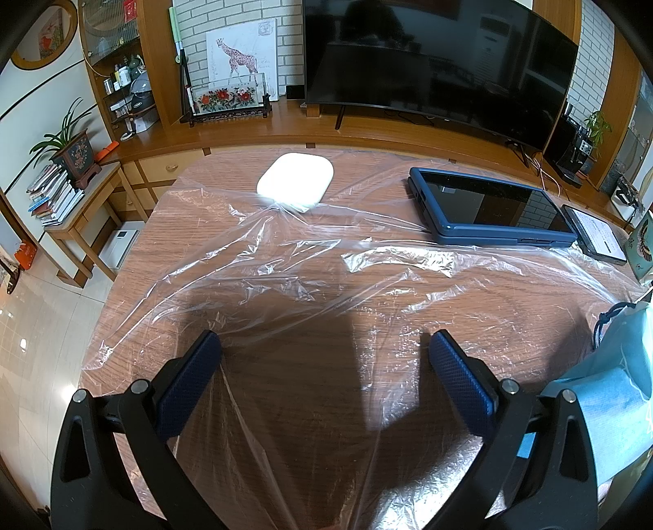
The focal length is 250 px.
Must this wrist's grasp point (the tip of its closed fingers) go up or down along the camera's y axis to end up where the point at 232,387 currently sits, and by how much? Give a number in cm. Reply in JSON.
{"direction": "down", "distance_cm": 1.9}

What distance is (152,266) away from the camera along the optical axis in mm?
132

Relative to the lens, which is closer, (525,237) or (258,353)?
(258,353)

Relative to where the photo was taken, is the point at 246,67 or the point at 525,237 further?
the point at 246,67

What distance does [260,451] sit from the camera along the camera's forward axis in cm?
8.2

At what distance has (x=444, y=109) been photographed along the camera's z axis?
832mm

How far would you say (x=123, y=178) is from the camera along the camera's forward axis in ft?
3.217

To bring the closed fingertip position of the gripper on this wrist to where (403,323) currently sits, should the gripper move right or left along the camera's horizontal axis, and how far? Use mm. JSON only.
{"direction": "right", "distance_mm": 39}

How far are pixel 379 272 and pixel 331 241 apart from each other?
0.033 m

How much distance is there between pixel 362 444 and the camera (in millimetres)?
84

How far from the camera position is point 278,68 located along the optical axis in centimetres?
101.9

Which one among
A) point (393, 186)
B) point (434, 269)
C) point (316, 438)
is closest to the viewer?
point (316, 438)

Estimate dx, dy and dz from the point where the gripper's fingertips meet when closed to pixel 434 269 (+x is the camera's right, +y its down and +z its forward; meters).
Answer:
(0.063, -0.033, 0.003)

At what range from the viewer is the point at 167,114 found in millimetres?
1002

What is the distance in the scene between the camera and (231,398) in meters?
0.094

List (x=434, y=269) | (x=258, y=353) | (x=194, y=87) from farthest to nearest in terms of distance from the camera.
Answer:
(x=194, y=87) → (x=434, y=269) → (x=258, y=353)

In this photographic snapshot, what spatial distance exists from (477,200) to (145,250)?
0.761 feet

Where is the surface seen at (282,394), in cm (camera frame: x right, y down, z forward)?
(-1.8, 5.5, 9.7)

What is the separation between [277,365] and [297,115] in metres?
1.136

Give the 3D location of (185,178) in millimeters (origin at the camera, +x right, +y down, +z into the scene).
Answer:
(-120, -76, 184)

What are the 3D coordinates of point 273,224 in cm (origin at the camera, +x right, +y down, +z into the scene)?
(-3.1, -2.6, 14.9)

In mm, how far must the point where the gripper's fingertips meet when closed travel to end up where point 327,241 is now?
50

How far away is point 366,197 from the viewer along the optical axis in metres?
0.165

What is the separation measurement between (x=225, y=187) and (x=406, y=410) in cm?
18.1

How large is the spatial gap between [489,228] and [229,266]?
0.518 feet

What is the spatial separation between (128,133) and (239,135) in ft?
3.271

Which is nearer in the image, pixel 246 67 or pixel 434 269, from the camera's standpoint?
pixel 434 269
